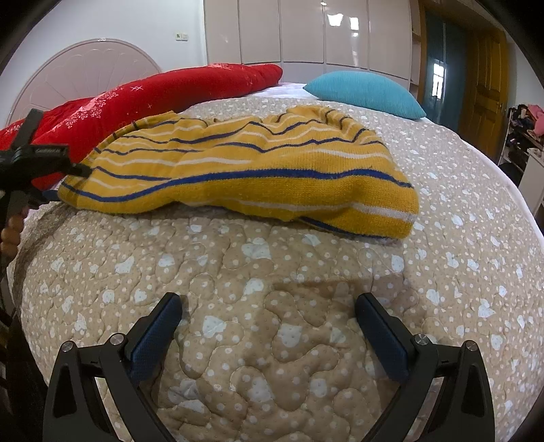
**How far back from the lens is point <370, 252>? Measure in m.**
0.119 meters, roughly.

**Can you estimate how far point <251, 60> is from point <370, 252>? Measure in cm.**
About 231.4 centimeters apart.

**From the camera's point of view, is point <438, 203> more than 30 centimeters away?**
no

